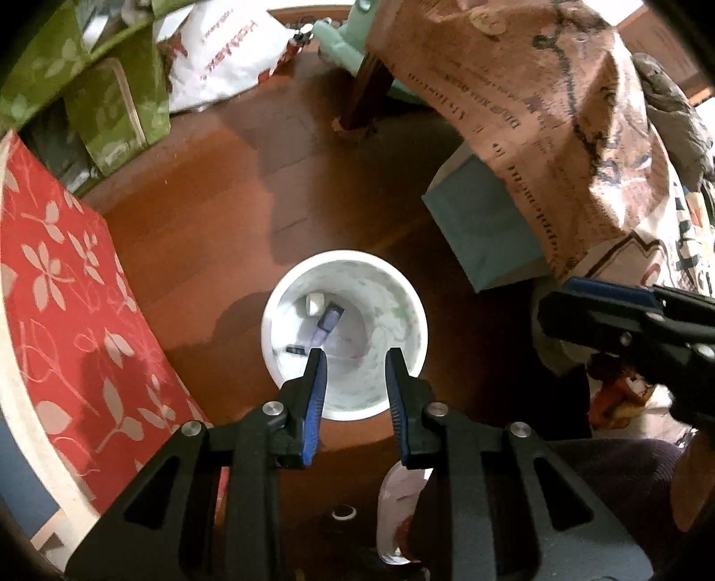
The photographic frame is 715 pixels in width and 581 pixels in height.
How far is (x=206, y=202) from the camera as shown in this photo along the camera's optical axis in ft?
1.442

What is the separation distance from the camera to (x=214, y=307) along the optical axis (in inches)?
16.46

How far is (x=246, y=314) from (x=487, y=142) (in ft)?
1.375

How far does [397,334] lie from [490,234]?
27.6cm

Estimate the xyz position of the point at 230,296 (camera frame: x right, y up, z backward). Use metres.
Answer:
(-0.216, -0.015, -0.430)

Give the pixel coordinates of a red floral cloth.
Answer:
(58, 286)

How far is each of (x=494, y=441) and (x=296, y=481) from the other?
479mm

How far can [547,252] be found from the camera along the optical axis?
0.277 meters

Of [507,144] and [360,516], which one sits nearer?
[507,144]

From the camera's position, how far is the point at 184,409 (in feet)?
1.029

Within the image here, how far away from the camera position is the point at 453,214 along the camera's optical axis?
51.9 cm

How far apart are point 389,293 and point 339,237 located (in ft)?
0.666

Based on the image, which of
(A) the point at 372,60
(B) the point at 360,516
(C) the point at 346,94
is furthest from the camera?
(C) the point at 346,94

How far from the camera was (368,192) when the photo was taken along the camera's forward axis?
53.9cm

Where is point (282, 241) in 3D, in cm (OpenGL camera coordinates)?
(-13.5, 8.3, -47.1)

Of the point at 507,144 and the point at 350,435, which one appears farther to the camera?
the point at 350,435

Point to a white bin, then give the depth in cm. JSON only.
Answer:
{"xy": [344, 263], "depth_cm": 31.8}

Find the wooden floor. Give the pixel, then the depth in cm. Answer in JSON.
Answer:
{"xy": [214, 187], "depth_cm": 44.9}

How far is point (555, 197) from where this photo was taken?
0.222m

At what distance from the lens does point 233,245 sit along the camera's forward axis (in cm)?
44.4

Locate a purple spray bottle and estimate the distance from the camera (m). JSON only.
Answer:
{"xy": [329, 320], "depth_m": 0.436}
